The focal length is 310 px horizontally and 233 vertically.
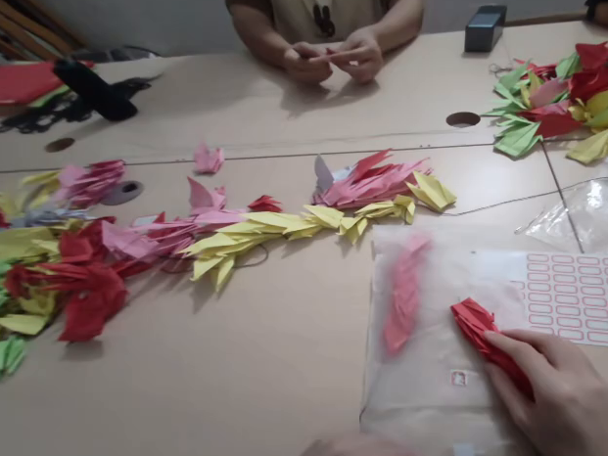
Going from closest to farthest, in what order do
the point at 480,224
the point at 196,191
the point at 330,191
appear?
the point at 480,224 → the point at 330,191 → the point at 196,191

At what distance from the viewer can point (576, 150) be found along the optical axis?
0.336 meters

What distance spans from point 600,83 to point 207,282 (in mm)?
629

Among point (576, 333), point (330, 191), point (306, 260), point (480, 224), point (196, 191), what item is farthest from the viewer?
point (196, 191)

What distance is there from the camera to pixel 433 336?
0.243m

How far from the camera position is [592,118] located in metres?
0.346

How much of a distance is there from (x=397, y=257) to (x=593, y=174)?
0.292 metres

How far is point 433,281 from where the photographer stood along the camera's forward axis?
0.909ft

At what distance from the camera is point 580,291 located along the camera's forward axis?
0.219m

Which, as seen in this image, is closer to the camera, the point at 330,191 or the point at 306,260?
the point at 306,260

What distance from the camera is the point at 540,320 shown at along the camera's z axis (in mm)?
217

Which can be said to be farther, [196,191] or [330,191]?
[196,191]

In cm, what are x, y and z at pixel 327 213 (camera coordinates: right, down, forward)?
(2.9, -2.2, 38.3)

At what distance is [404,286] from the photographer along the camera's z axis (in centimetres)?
27.5

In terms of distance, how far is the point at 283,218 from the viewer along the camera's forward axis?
1.321 feet

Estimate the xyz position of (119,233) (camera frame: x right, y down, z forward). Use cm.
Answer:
(-21.3, 1.6, 48.3)

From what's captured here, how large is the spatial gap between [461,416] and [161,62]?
1.082 meters

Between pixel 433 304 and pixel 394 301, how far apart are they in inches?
1.48

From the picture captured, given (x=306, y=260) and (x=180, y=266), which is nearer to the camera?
(x=306, y=260)

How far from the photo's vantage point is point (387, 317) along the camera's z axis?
0.262m

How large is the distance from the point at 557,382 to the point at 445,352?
10.0 centimetres

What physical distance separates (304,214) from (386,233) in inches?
4.59

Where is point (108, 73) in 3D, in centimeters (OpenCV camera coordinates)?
(-38.2, -42.4, 90.6)
